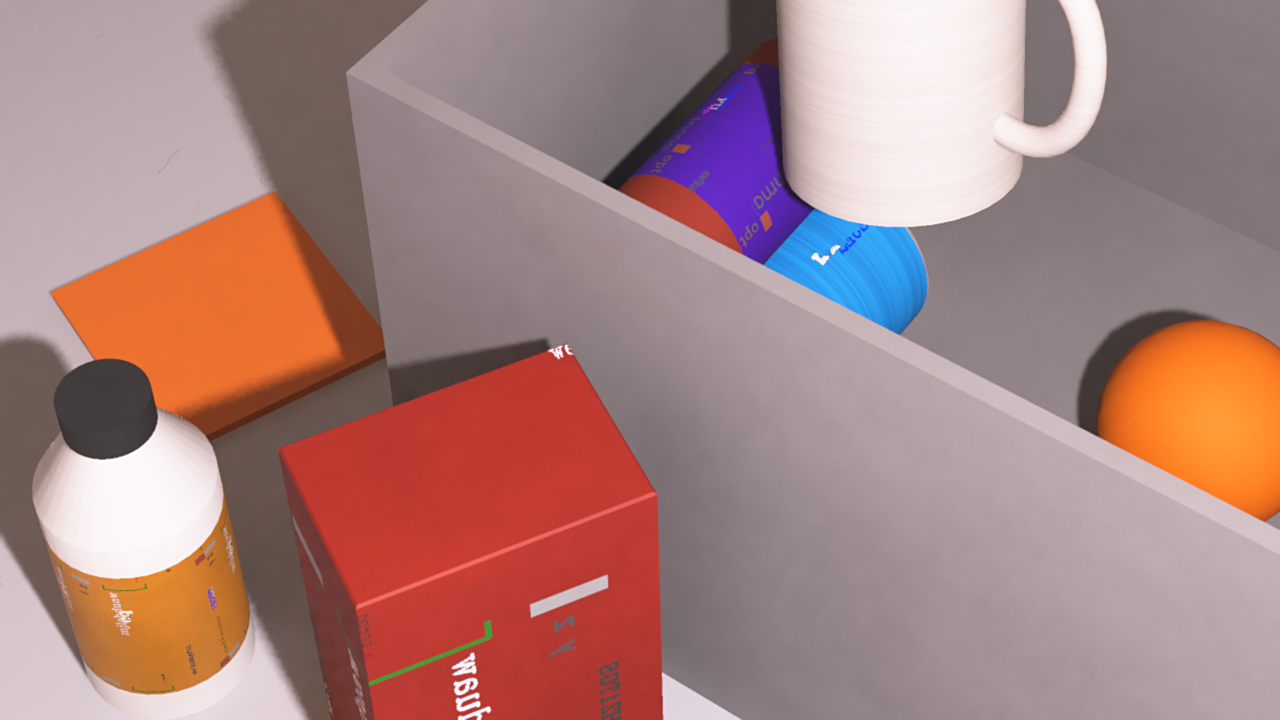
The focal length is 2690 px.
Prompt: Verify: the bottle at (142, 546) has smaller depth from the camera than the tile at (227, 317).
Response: yes

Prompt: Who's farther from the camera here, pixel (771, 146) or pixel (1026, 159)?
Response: Pixel (1026, 159), by depth.

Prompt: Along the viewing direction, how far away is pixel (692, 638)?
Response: It's about 0.891 meters away.

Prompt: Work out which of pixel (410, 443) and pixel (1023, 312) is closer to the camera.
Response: Looks like pixel (410, 443).

